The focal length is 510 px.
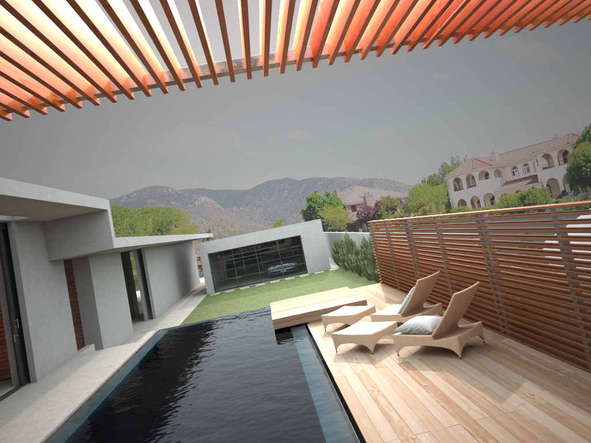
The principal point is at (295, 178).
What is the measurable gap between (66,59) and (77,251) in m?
10.4

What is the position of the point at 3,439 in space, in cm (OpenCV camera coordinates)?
(-395, 352, 690)

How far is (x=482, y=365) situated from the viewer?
6.04 metres

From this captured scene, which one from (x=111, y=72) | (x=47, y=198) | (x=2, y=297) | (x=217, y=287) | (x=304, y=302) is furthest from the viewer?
(x=217, y=287)

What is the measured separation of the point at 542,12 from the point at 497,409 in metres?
3.59

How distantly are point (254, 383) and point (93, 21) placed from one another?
613 centimetres

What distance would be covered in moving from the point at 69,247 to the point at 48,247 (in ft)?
1.53

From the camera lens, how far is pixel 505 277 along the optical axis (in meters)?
6.65

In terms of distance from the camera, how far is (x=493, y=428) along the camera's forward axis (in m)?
4.42

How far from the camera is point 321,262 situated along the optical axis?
27.9 metres

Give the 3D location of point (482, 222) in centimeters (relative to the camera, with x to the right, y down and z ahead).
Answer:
(260, 61, 709)

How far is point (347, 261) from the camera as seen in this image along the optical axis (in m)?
23.4

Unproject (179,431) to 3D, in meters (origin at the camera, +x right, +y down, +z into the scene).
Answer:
(-1.34, 2.92, 5.88)

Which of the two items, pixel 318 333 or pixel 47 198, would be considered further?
pixel 318 333

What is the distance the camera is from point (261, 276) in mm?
27735

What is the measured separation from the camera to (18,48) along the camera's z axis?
2.47 meters

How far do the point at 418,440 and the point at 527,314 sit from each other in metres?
2.59

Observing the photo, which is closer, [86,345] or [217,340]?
[217,340]

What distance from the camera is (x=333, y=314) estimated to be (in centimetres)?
960

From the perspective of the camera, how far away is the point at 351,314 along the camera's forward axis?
363 inches

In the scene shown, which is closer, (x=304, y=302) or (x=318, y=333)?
(x=318, y=333)

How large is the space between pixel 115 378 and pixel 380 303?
18.2ft

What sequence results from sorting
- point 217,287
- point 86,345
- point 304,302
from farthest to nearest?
point 217,287 > point 86,345 > point 304,302
